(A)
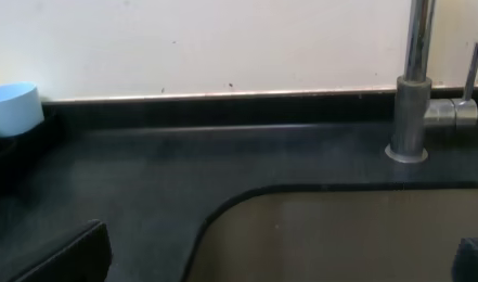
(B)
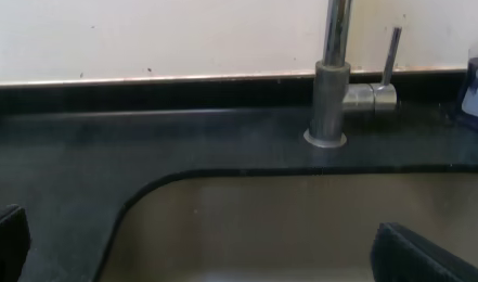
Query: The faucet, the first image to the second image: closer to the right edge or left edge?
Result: left edge
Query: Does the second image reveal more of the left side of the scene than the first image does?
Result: no
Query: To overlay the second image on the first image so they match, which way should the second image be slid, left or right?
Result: right
